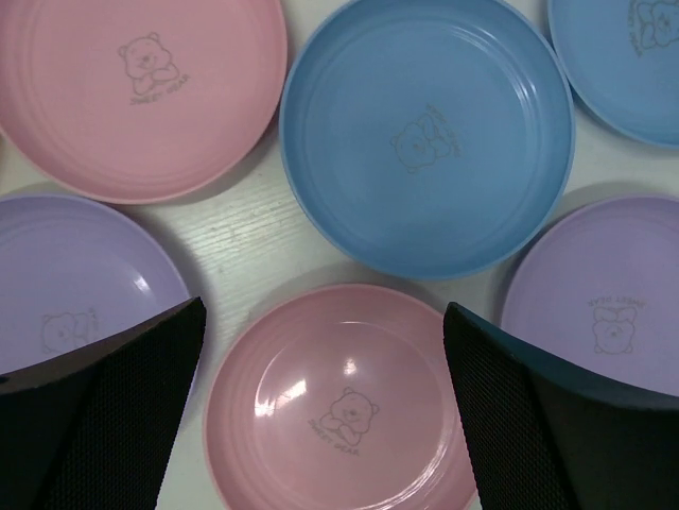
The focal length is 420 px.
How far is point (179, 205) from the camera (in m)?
0.294
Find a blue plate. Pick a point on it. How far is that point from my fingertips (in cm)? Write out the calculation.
Where the fingertips would meet: at (321, 307), depth ~ 14.9 cm
Blue plate: at (428, 135), depth ~ 29.8 cm
Forward = object depth - fingertip depth = 29.8 - 14.9 = 14.9 cm
Right of the fingertips ~ 7.1 cm
Down from the fingertips ~ -10.5 cm
Total distance = sqrt(forward**2 + right**2 + down**2) = sqrt(14.9**2 + 7.1**2 + (-10.5)**2) = 19.6 cm
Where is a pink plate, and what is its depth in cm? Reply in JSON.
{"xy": [331, 413], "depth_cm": 30.0}
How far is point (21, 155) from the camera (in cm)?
26.9
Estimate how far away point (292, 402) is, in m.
0.298
